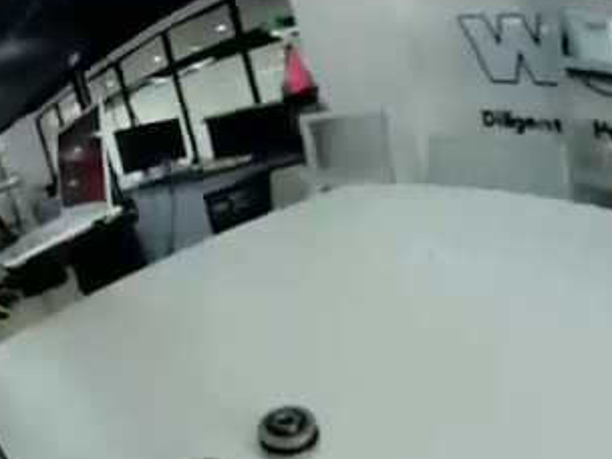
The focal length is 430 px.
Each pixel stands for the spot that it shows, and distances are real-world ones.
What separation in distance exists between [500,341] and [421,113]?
2.365 meters

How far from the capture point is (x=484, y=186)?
4.230 feet

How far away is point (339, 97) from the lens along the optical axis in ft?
8.771

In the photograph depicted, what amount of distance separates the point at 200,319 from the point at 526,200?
2.877 feet

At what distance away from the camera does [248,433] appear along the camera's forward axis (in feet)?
0.954

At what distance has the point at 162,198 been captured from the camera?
2.358 metres

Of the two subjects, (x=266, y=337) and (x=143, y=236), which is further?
(x=143, y=236)

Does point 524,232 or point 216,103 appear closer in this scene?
point 524,232

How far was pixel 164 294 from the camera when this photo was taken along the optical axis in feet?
1.994

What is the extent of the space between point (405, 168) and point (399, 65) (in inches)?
25.69

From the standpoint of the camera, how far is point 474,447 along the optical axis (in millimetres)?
254

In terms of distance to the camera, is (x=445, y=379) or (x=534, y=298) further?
(x=534, y=298)

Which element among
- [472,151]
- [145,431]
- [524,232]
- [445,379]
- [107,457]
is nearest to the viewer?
[107,457]

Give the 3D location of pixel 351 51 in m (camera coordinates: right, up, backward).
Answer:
(0.330, 1.140, -2.531)

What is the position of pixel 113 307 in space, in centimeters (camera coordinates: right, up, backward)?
(-29.3, -11.1, -59.7)

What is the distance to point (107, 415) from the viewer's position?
0.325 m

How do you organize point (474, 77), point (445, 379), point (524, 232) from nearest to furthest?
point (445, 379) < point (524, 232) < point (474, 77)

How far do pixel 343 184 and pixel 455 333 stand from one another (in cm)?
172.0

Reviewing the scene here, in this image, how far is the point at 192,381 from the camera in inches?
14.56

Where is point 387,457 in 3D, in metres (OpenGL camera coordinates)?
(0.062, -0.148, -0.255)

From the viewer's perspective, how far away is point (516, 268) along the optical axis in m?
0.563

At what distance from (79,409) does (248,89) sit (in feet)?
12.257

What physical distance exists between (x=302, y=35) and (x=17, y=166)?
3.377 metres
